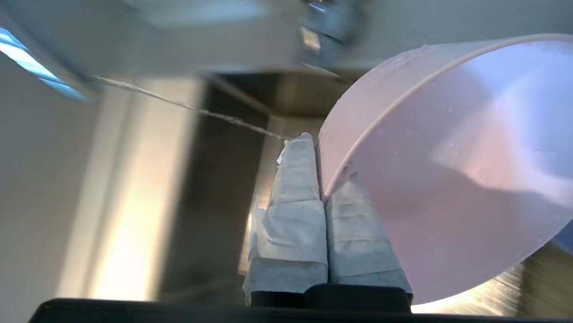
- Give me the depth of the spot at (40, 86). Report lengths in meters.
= 0.495
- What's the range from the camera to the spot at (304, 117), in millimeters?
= 586
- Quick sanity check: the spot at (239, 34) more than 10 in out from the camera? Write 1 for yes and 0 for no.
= 1
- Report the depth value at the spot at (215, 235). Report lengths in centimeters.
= 59.4
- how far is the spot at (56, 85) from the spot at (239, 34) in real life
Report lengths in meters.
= 0.345
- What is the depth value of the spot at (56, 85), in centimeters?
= 51.0
